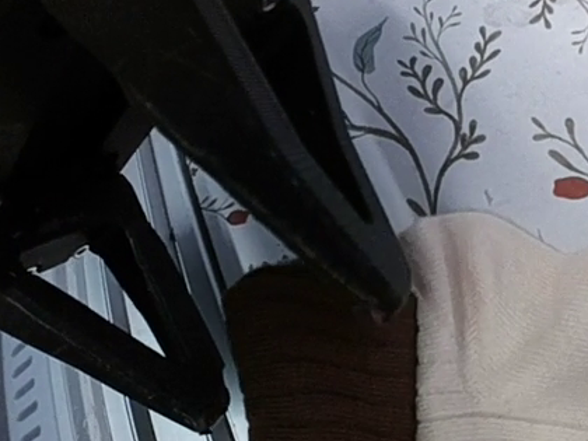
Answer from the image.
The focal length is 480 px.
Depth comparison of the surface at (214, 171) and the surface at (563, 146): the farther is the surface at (563, 146).
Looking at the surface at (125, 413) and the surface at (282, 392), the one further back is the surface at (125, 413).
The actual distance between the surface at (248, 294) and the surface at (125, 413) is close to 82 mm.
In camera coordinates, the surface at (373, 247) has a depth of 79 mm.
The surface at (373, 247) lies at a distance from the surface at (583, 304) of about 53 mm.
